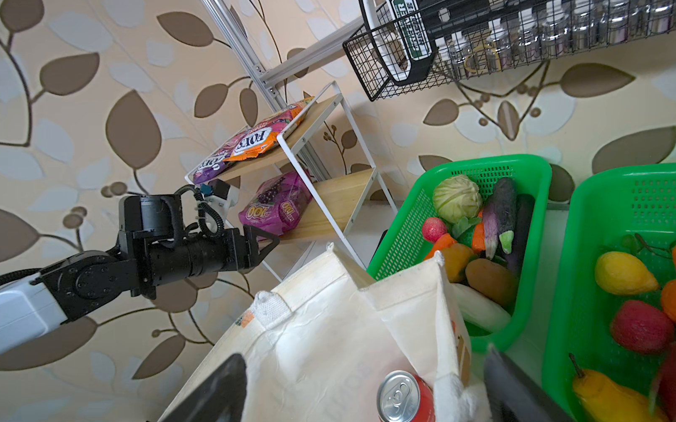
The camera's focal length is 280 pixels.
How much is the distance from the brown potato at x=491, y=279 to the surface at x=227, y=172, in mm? Roughly 493 mm.
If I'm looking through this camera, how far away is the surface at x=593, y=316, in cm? Roughly 33.0 cm.
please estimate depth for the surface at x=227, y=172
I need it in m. Roughly 0.557 m.
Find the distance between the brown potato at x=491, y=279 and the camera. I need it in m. Roughly 0.403 m.
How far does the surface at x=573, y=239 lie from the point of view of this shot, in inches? Roughly 13.3 in.
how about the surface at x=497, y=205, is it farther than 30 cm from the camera Yes.
